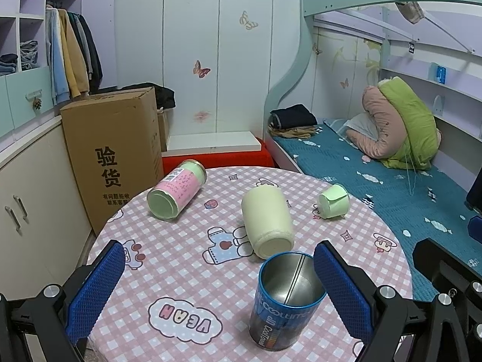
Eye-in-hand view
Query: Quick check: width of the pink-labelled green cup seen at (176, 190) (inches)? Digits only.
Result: 2.6
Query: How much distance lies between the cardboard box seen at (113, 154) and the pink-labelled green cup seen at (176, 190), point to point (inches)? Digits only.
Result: 31.1
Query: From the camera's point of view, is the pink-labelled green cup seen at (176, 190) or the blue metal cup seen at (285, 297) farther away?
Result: pink-labelled green cup
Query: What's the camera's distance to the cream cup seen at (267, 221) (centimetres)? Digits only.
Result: 33.3
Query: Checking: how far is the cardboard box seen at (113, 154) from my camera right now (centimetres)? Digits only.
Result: 106.9
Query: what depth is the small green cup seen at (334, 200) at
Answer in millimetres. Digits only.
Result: 400
